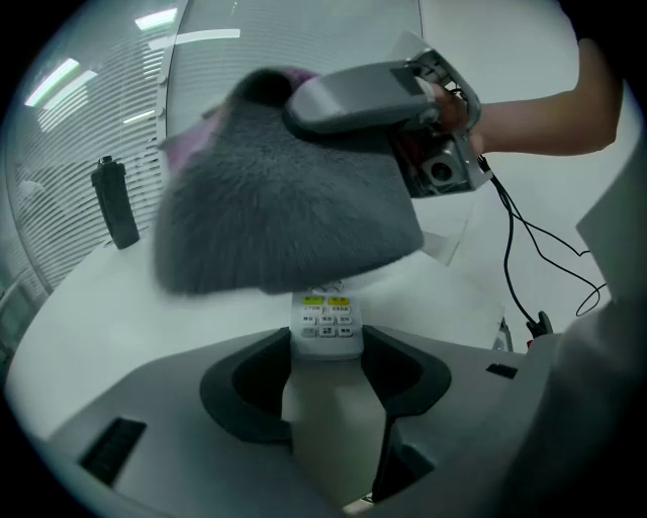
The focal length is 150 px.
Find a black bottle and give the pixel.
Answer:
(115,202)

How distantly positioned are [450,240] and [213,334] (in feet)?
2.66

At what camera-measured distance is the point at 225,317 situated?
0.363 ft

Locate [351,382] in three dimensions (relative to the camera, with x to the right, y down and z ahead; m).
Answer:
(0.017, 0.078, 0.080)

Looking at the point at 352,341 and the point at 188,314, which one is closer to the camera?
the point at 352,341

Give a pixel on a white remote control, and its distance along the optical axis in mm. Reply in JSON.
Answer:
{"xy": [326, 323], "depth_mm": 72}

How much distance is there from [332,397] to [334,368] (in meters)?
0.02

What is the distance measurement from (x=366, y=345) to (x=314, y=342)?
0.03 meters

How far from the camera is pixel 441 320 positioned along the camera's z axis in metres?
0.12

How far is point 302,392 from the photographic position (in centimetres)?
7.5

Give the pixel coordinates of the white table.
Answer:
(90,325)

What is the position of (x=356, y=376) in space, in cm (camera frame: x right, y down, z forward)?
(2.1, 7.7, 8.4)

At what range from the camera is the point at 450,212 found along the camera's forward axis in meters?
0.55

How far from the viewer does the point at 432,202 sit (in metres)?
0.61

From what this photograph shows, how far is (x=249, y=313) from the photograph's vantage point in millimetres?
117

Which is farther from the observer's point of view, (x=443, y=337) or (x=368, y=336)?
(x=443, y=337)

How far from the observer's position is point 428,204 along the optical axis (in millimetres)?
637

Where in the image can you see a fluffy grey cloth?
(288,217)

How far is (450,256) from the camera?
0.57 meters

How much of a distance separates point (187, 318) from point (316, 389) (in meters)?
0.12

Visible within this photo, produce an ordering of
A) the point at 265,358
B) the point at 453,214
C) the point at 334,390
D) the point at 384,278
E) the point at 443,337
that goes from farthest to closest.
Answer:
the point at 453,214
the point at 384,278
the point at 443,337
the point at 334,390
the point at 265,358
